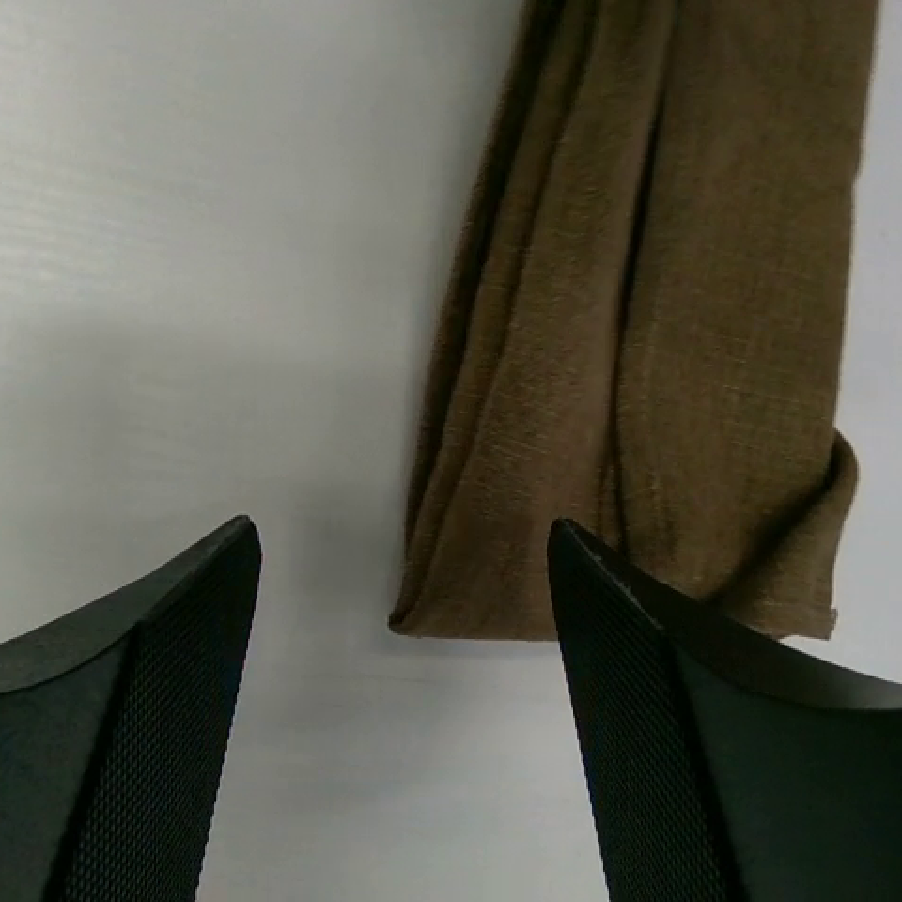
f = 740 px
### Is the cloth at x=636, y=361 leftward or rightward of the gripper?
Right.

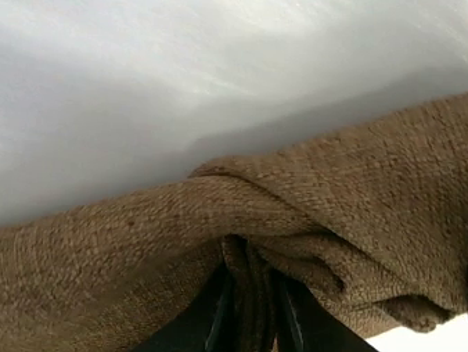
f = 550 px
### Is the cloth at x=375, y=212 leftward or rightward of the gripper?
Right.

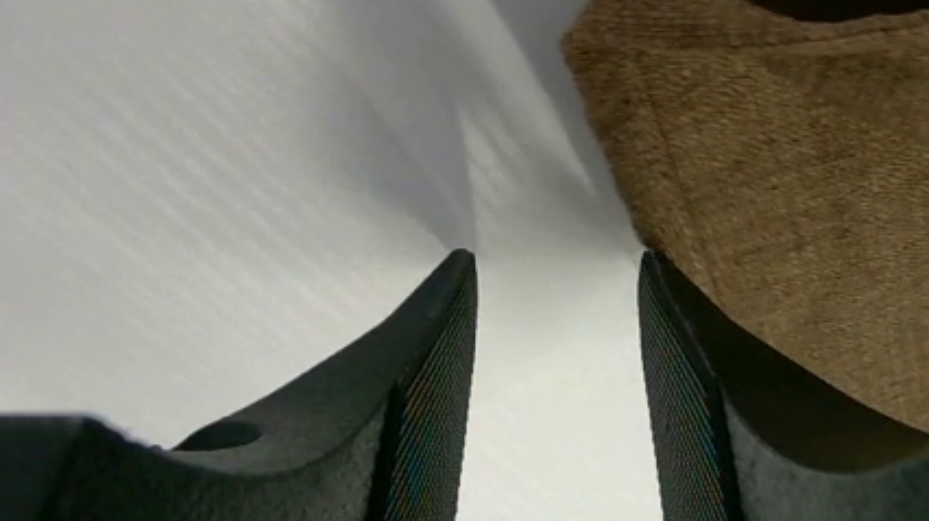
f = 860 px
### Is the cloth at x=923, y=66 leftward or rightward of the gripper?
Right.

